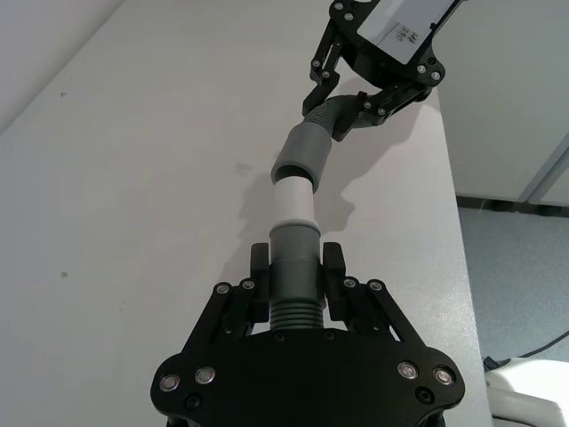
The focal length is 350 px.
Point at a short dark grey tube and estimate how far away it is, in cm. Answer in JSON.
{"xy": [297, 295], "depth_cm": 15.1}
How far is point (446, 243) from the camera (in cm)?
30.0
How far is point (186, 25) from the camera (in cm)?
61.9
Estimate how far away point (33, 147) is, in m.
0.375
